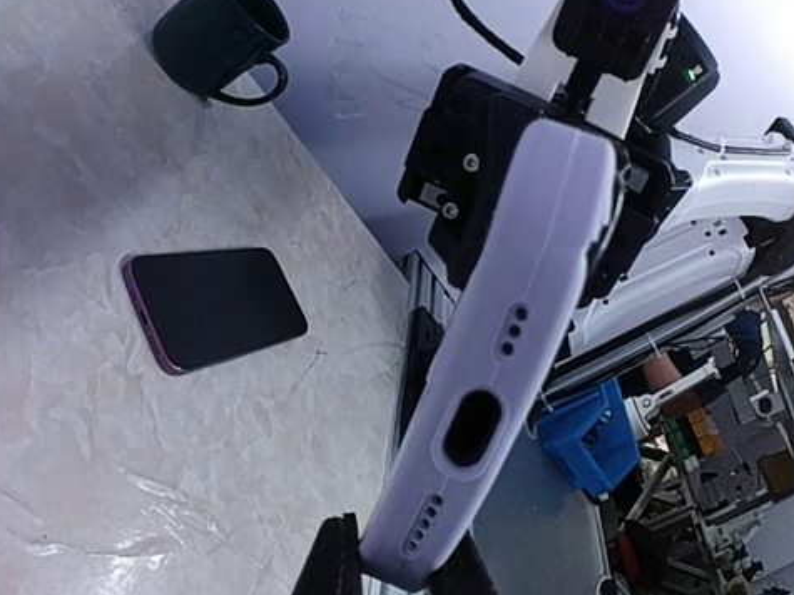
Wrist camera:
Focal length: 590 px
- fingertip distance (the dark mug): 412 mm
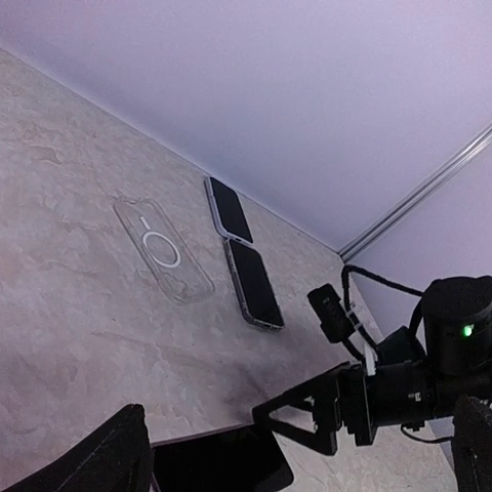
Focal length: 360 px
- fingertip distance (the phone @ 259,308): 393 mm
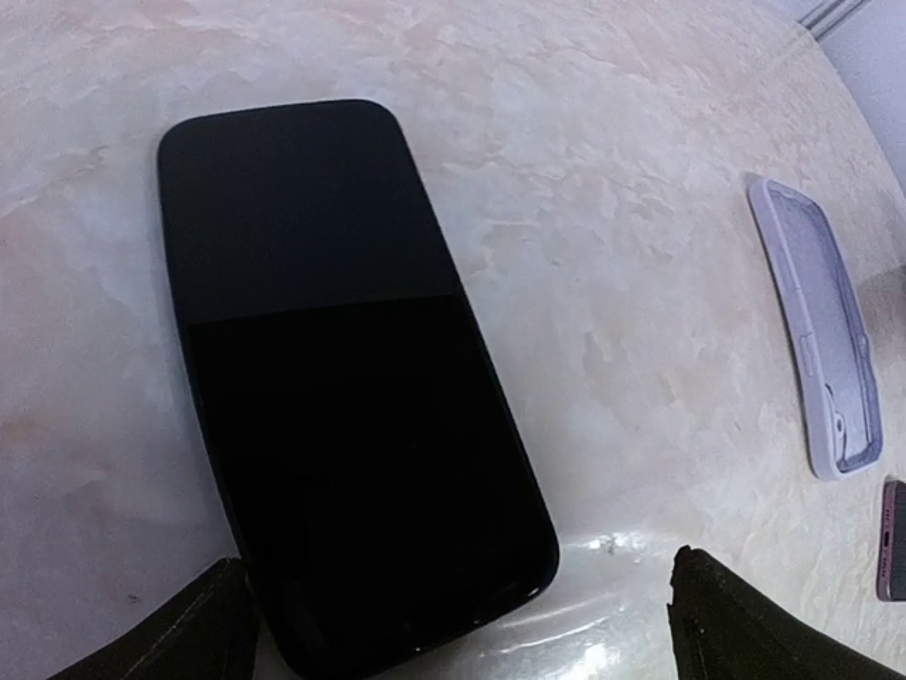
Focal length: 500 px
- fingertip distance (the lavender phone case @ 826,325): 231 mm
